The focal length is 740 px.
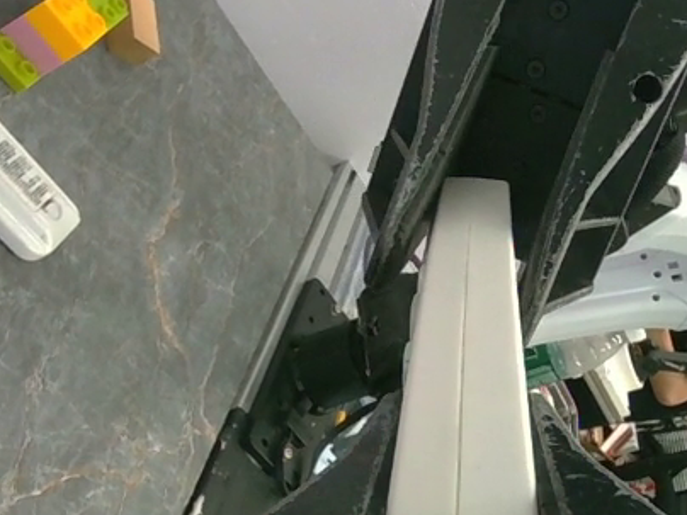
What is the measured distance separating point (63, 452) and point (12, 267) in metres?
0.105

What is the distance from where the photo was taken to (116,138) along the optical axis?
544 millimetres

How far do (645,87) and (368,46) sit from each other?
1.935ft

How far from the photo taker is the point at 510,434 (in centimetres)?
9.9

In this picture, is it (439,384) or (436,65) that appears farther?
(436,65)

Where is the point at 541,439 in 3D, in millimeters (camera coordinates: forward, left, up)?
(110, -31, -28)

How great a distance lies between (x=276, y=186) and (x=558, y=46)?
508 millimetres

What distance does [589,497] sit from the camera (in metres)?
0.086

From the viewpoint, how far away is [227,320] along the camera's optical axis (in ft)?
1.876

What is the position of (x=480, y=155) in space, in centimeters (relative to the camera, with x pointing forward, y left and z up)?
(22.0, -4.1, 3.1)

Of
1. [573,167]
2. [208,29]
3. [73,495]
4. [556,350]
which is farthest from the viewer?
[556,350]

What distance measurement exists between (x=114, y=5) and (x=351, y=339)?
0.276 m

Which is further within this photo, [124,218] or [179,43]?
[179,43]

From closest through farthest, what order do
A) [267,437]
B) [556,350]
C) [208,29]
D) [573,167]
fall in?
[573,167], [267,437], [208,29], [556,350]

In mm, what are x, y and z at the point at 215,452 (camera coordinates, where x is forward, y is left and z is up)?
(511, 85, -133)

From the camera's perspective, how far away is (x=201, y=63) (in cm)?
66.9

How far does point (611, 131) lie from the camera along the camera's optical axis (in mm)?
184

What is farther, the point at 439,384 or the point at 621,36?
the point at 621,36

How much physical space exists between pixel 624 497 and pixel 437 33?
143 mm

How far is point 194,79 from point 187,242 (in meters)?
0.162

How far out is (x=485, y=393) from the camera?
0.355ft

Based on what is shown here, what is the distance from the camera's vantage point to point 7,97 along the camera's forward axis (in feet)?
1.570

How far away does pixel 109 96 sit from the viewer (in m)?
0.555
